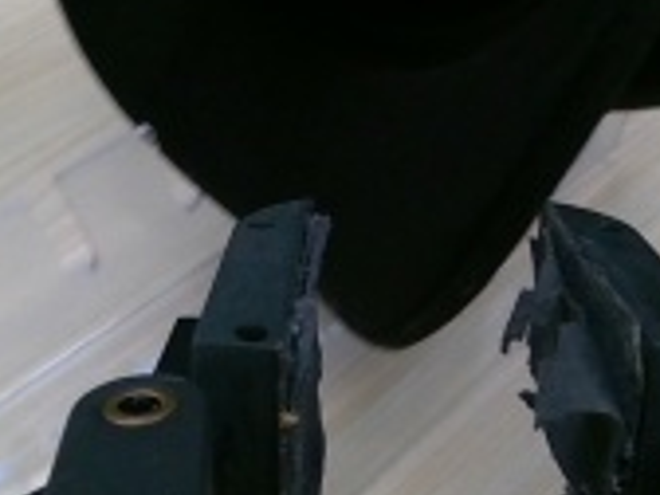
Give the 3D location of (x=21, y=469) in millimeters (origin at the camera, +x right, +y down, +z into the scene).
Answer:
(-87, 63, 244)

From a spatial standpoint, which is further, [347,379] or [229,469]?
[347,379]

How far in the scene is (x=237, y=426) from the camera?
0.078m

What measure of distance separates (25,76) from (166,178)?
0.142 meters

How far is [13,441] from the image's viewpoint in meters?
0.249

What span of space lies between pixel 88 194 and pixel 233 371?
170 millimetres

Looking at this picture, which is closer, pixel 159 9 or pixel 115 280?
pixel 159 9

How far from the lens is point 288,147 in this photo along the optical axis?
0.192 metres

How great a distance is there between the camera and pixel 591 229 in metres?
0.102

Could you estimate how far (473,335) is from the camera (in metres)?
0.272

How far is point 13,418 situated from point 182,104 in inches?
4.31

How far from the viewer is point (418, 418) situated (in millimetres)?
254

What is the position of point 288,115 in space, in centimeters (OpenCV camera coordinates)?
(-0.9, -2.9, 19.0)

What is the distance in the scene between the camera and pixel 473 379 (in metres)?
0.263

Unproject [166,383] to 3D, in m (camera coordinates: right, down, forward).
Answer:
(-0.014, 0.012, 0.076)

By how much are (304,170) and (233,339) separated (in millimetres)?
114

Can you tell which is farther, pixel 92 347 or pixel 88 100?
pixel 88 100

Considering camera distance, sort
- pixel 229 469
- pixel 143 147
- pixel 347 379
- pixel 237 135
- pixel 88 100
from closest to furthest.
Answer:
pixel 229 469, pixel 237 135, pixel 143 147, pixel 347 379, pixel 88 100

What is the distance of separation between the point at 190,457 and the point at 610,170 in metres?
0.282

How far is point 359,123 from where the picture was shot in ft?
0.567

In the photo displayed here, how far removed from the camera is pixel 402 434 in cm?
25.1

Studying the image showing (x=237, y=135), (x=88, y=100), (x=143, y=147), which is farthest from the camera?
(x=88, y=100)

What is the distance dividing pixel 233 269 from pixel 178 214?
17.7 centimetres
